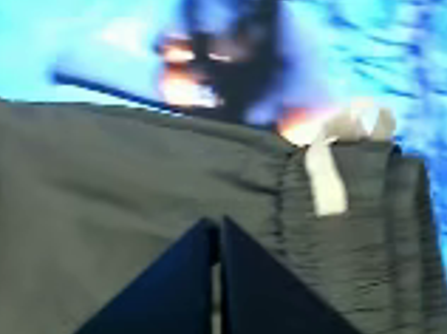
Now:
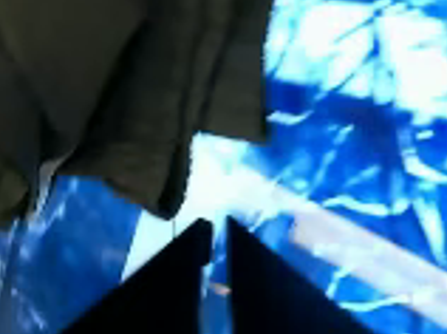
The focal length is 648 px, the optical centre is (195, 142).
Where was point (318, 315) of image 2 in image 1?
on the gripper
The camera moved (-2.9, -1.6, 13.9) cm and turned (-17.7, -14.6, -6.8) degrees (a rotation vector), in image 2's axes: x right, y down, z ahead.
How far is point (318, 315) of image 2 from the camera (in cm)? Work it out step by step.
Match in image 1: it moves with the camera, so can't triangulate
Estimated depth ≈ 10.9 cm
